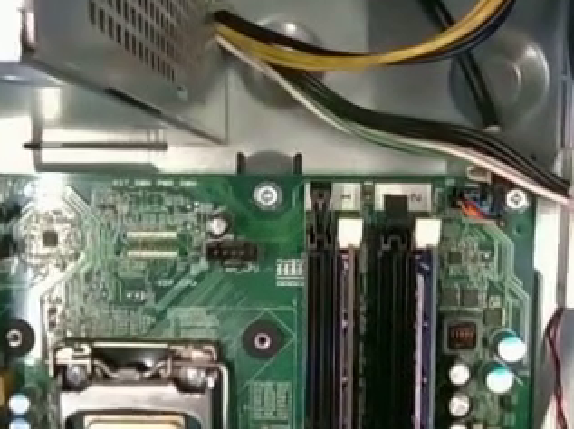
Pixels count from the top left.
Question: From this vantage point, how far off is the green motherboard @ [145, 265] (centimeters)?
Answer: 21.7

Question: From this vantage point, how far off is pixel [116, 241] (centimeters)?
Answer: 21.7

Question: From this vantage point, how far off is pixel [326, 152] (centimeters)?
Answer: 22.2

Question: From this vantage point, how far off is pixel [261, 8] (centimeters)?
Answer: 22.3

